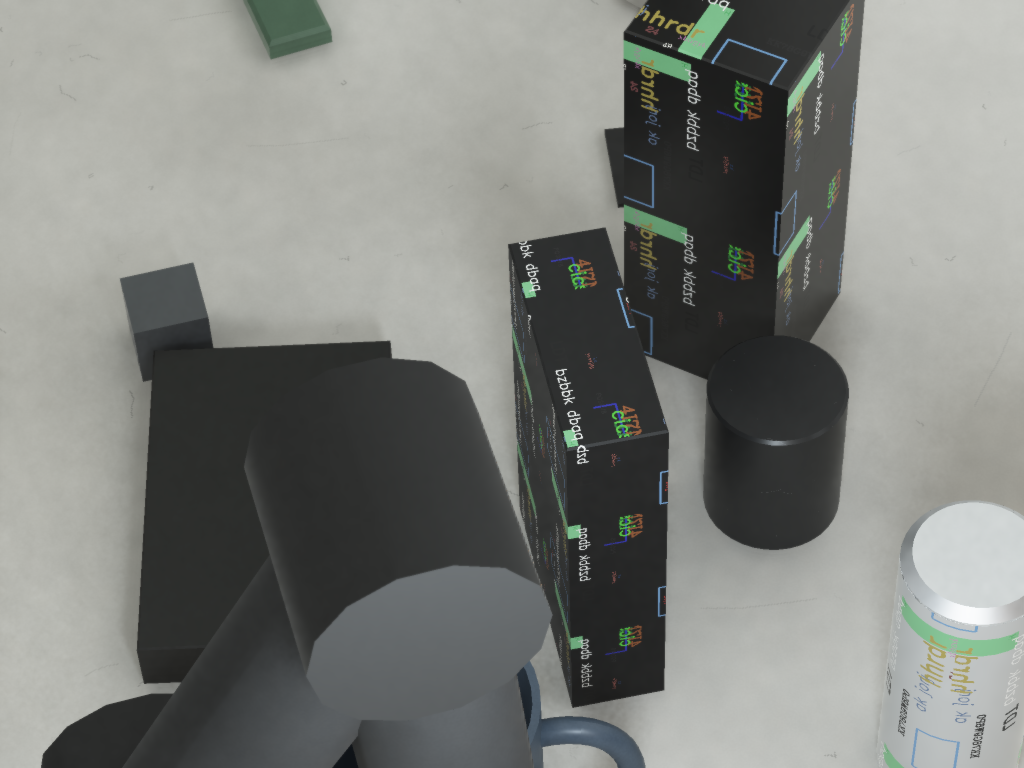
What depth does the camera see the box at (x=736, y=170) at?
116.9 cm
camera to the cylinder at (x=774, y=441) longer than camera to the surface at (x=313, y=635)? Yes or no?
yes
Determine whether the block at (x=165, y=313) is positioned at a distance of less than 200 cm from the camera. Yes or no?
yes
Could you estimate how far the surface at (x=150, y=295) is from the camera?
127.3 cm
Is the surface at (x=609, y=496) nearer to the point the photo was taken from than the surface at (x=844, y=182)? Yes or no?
yes
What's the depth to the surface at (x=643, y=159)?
119.3 cm
